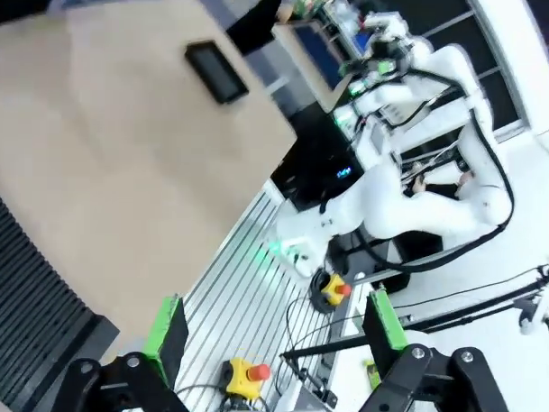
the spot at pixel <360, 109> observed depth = 1879 mm
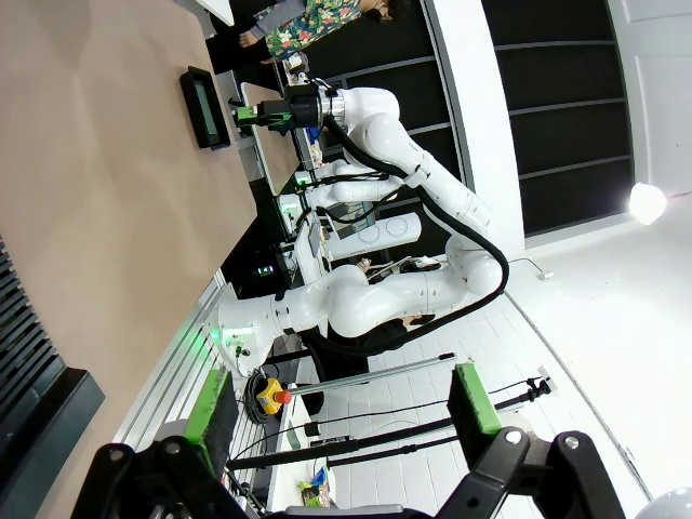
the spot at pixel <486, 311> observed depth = 4048 mm
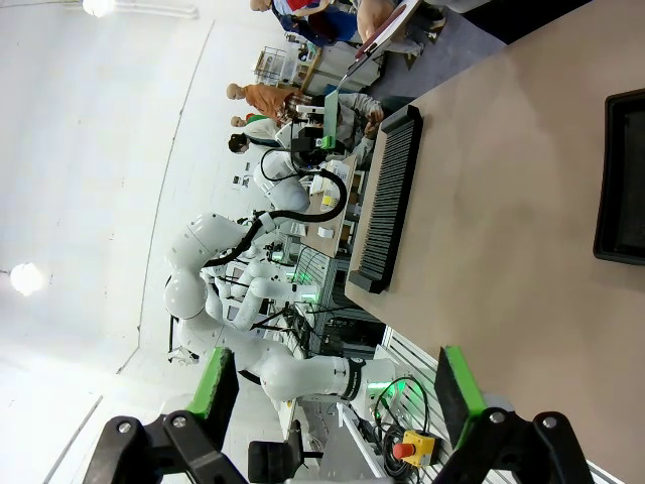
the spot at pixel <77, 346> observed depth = 4148 mm
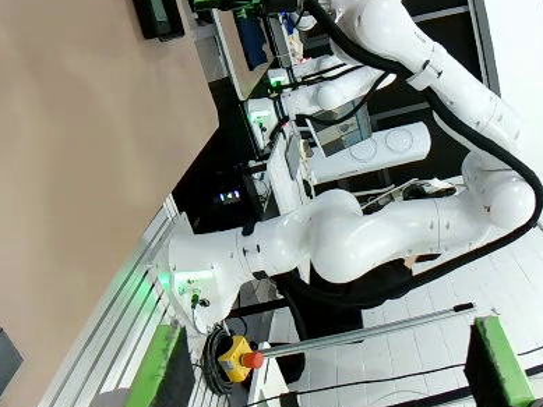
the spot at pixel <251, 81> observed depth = 2148 mm
